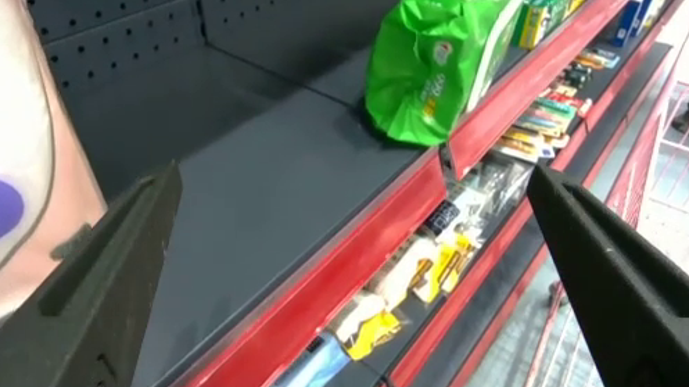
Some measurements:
<question>The grey shelf board at (269,179) and pixel (411,262): which is further from the camera?</question>
<answer>pixel (411,262)</answer>
<question>I want the depth gap: how far behind pixel (567,271) is pixel (571,153) (centimeters)? Number only.</question>
<answer>96.1</answer>
<question>Am I right that the wipes at (444,38) is closer to the camera than pixel (336,142), or not?</question>
<answer>Yes</answer>
